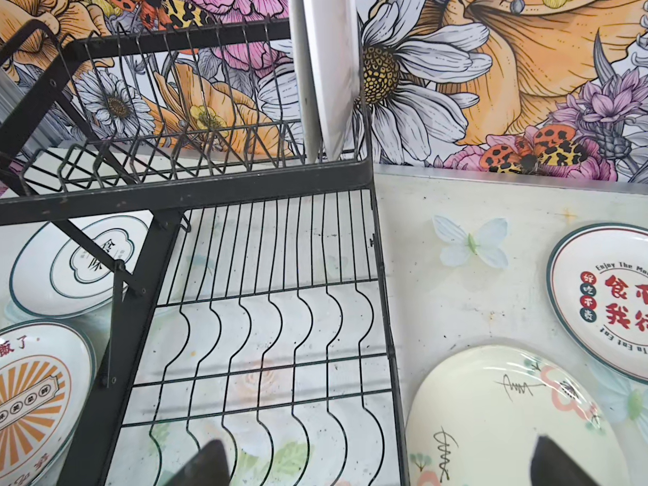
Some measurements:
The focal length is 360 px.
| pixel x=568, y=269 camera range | 404 mm |
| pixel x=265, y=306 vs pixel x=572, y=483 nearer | pixel x=572, y=483 |
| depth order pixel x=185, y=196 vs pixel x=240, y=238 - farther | pixel x=240, y=238 |
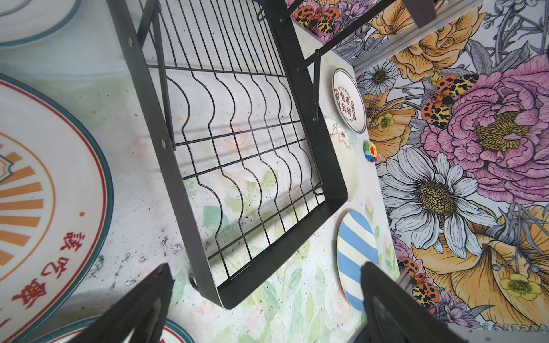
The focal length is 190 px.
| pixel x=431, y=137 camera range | 626 mm |
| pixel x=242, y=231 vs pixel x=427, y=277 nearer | pixel x=242, y=231 |
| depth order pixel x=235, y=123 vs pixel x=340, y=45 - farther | pixel x=340, y=45 |
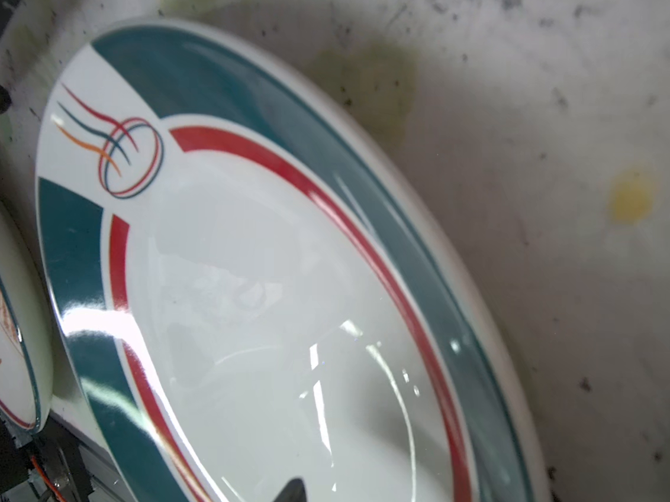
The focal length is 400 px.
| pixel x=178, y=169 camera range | 125 mm |
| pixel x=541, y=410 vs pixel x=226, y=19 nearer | pixel x=541, y=410 |
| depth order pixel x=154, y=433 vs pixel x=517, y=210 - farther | pixel x=154, y=433 |
